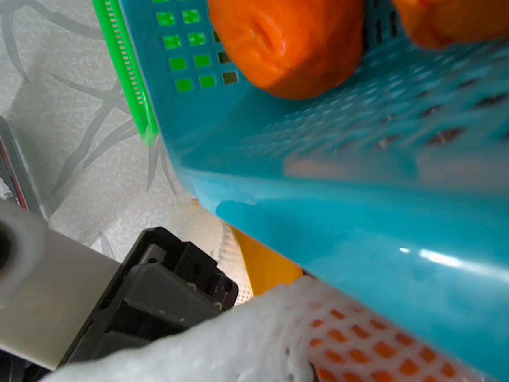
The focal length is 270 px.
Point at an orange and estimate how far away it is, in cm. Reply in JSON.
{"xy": [287, 27], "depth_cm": 10.5}
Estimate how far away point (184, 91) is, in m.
0.156
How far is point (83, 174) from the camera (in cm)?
65.1
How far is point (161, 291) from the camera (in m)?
0.125
